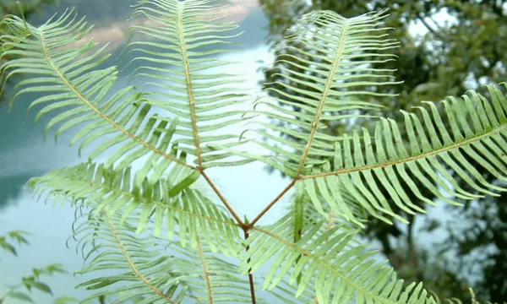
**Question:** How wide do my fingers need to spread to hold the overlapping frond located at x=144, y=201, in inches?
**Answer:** approximately 2.1 inches

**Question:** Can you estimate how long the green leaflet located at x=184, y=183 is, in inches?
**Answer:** approximately 1.1 inches

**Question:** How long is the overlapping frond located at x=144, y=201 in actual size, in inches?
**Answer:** approximately 5.8 inches

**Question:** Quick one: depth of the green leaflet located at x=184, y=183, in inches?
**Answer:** approximately 22.0 inches

